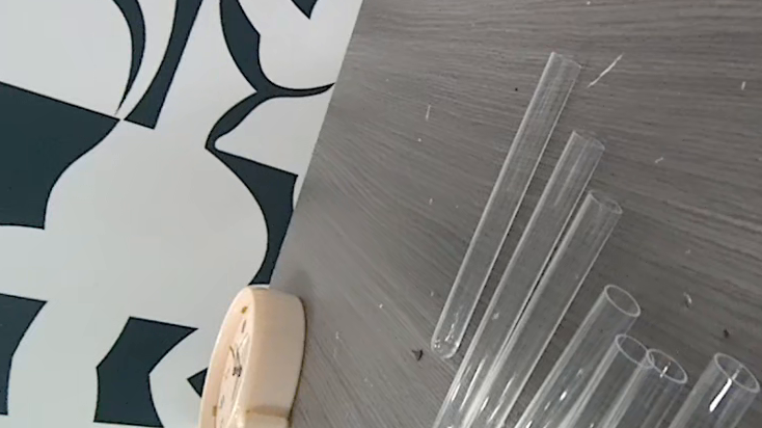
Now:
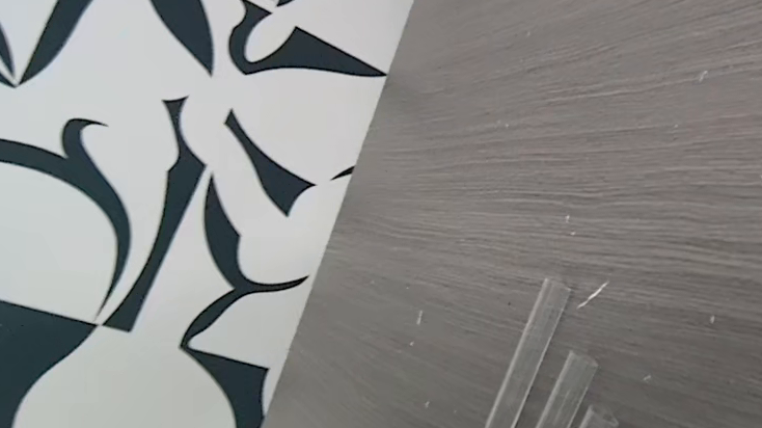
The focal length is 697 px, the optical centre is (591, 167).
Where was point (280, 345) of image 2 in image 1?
[305, 150]
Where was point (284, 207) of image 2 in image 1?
[305, 7]
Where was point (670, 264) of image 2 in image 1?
[696, 26]
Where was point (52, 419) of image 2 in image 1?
[82, 209]
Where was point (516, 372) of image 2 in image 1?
[520, 162]
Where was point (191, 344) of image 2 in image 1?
[216, 145]
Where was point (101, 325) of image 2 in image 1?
[123, 120]
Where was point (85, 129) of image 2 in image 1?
out of view
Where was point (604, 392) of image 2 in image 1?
[611, 179]
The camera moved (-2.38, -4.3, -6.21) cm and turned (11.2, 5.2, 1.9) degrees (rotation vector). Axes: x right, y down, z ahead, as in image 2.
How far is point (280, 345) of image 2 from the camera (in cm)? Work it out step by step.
Same point in image 1: (305, 150)
Lens distortion: small, but non-square pixels can throw off triangulation
Estimated depth ≈ 74.0 cm
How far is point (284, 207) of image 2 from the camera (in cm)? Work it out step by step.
Same point in image 1: (305, 7)
Lens distortion: small, but non-square pixels can throw off triangulation
Estimated depth ≈ 74.3 cm
